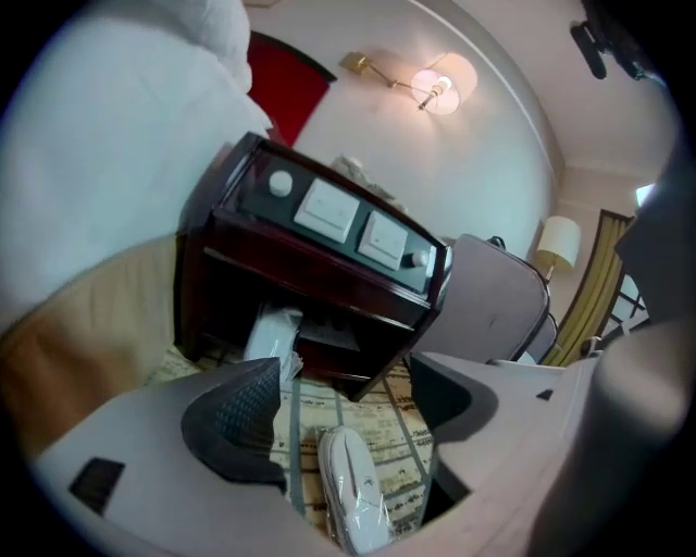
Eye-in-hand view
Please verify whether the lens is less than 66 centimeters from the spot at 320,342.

yes

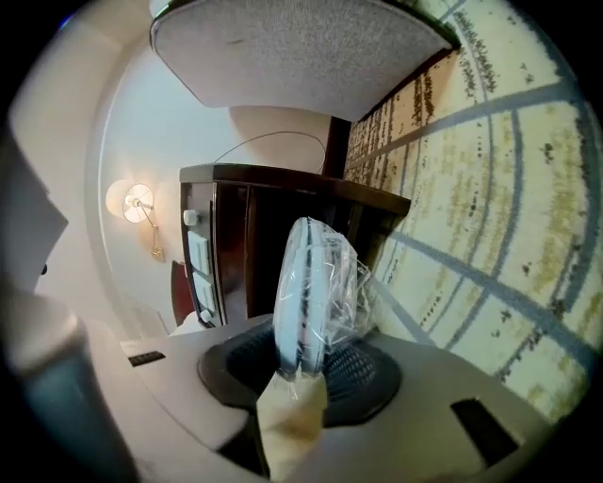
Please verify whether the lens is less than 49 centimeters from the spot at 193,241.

yes

